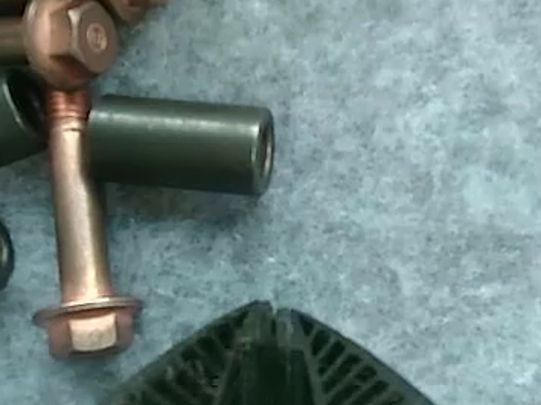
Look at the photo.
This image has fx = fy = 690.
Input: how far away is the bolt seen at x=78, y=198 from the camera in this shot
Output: 14.4 centimeters.
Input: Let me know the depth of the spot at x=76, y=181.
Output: 14.5 centimeters.
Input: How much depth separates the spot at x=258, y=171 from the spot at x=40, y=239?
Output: 2.0 centimeters.
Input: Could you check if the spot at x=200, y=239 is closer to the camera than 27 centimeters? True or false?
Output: True.
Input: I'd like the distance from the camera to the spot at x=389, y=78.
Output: 14.4 centimeters.
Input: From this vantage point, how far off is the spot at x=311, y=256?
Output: 14.2 centimeters.
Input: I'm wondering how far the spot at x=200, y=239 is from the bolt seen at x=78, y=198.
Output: 2.6 centimeters.
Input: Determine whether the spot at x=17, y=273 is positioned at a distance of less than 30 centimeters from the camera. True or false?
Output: True.
